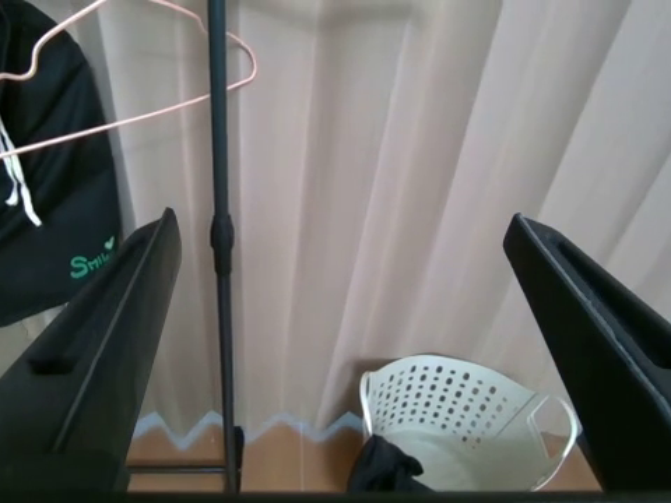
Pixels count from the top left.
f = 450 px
**Point 147,474 nearer to the lens than point 171,106?
(a) Yes (b) No**
b

**Estimate the distance from the camera to point 10,151.
(a) 215.1 centimetres (b) 56.5 centimetres (c) 28.9 centimetres (d) 110.2 centimetres**
b

**What is the direct line distance between point 10,151 and point 332,411?
(a) 177.2 centimetres (b) 102.8 centimetres**
b

**Say how far point 147,474 is from point 457,359.
(a) 43.8 centimetres (b) 87.4 centimetres**
b

**Please estimate how far point 263,398 lies from point 25,44.
(a) 61.6 centimetres (b) 98.1 centimetres (c) 38.7 centimetres**
b

